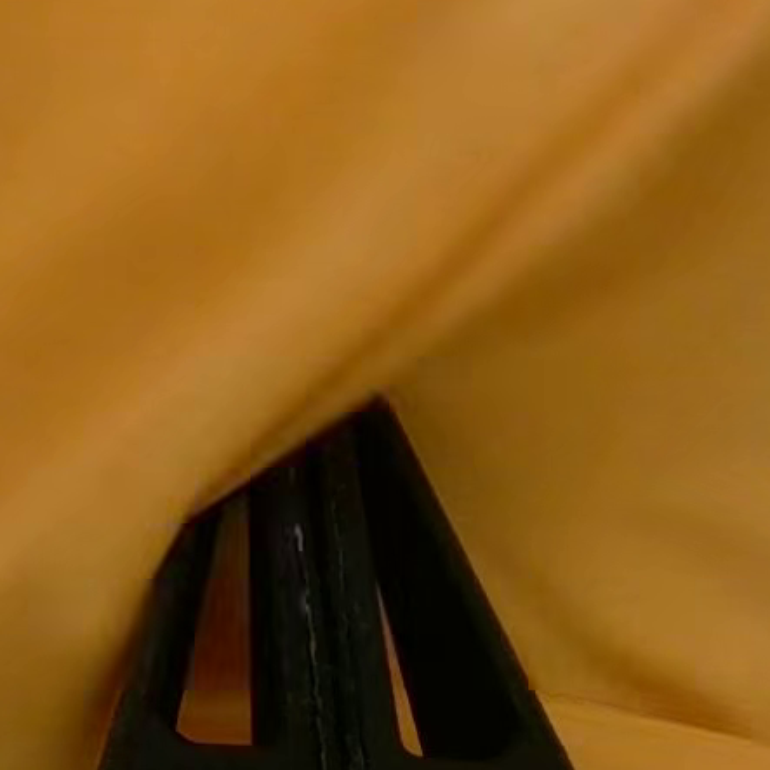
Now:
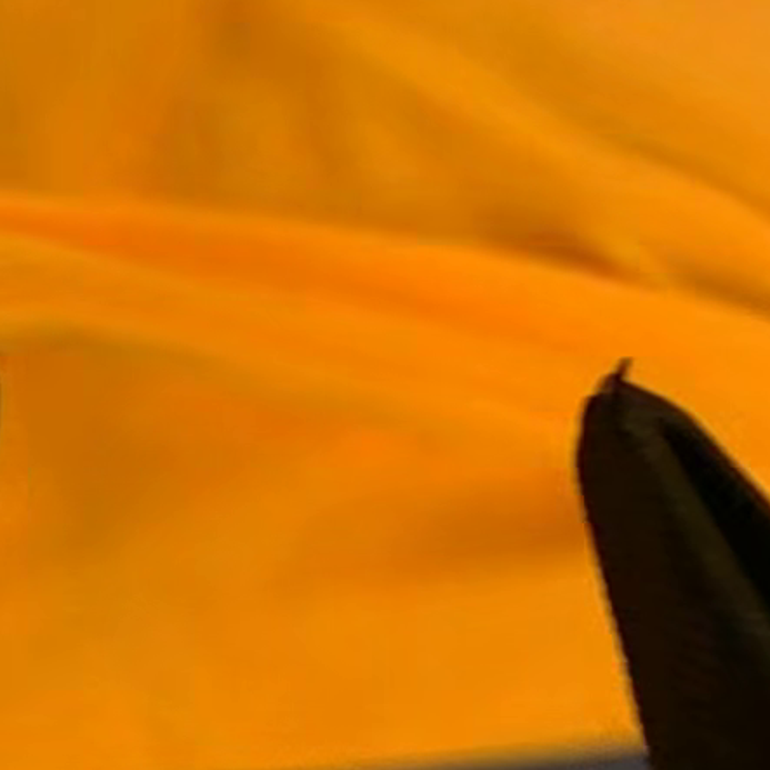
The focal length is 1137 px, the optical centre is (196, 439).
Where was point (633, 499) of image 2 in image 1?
on the gripper
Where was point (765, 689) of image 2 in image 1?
on the gripper
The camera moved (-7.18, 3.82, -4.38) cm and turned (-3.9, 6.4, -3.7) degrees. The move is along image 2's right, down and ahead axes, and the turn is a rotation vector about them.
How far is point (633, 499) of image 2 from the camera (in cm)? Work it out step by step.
In image 1: it moves with the camera, so can't triangulate
Depth ≈ 11.0 cm
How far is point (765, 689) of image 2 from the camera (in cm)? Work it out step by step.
In image 1: it moves with the camera, so can't triangulate
Depth ≈ 8.5 cm
